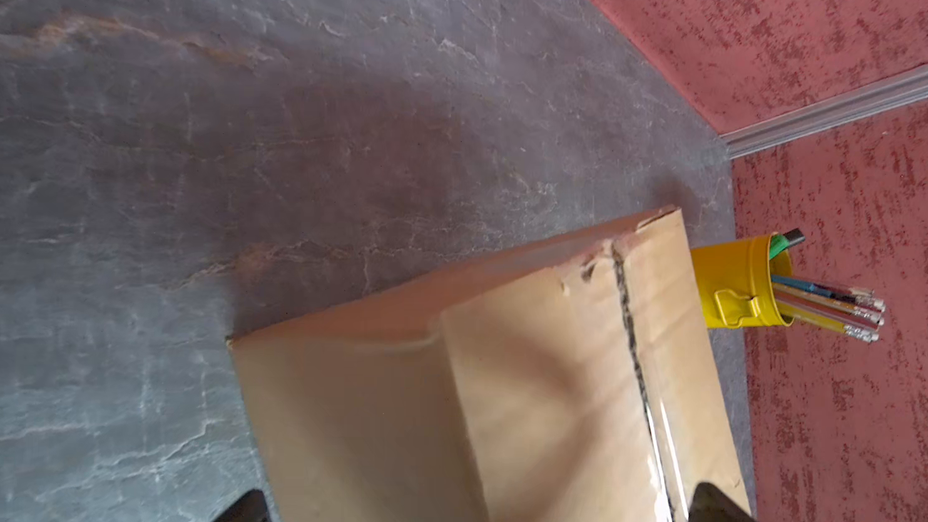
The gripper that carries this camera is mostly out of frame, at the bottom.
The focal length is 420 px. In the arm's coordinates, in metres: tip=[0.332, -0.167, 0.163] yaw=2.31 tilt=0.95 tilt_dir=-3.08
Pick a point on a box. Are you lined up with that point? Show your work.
Box: pixel (490, 424)
Spot straight below the gripper: (476, 513)
Error right in the picture ~ -0.004 m
Error up in the picture ~ 0.019 m
Picture right, in the arm's axes = (cos(yaw), sin(yaw)) = (cos(2.31), sin(2.31)) = (-0.674, 0.739)
Picture up, in the arm's axes = (-sin(yaw), cos(yaw)) = (-0.739, -0.674)
Move = error right * picture right + error up * picture up = -0.004 * (-0.674, 0.739) + 0.019 * (-0.739, -0.674) = (-0.011, -0.016) m
Goal = tip + move = (0.332, -0.167) + (-0.011, -0.016) = (0.321, -0.183) m
Distance to move = sqrt((-0.011)**2 + (-0.016)**2) = 0.019 m
Lined up (within 0.02 m)? 0.019 < 0.02, so yes
